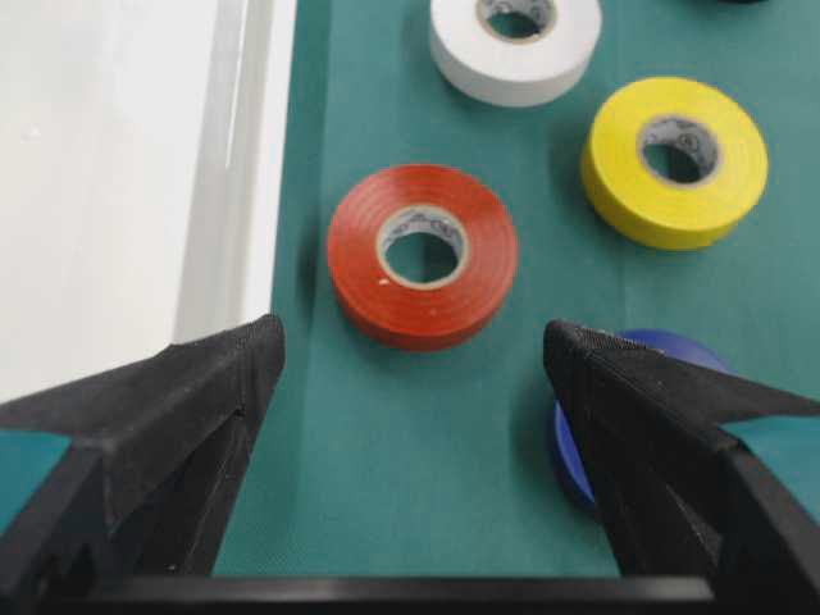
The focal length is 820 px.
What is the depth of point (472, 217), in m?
0.32
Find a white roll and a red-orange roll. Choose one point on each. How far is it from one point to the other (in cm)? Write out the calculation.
White roll: at (505, 71), depth ≈ 35.0 cm
Red-orange roll: at (400, 201), depth ≈ 32.5 cm
Offset in the image plane ≈ 7.5 cm
Depth offset = 35.0 - 32.5 = 2.5 cm
Distance = √(offset in the image plane² + depth offset²) = √(7.5² + 2.5²) = 7.9 cm
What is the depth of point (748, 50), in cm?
38.6
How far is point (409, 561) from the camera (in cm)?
29.0
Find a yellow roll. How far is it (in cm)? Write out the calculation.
Location: (684, 114)
Edges: (589, 136), (762, 193)
Size in pixels = √((762 - 589)² + (193 - 136)²) = 182 px
True size ≈ 7.4 cm
Depth = focal length × true size / size in pixels = 820 × 7.4 / 182 = 33.3 cm
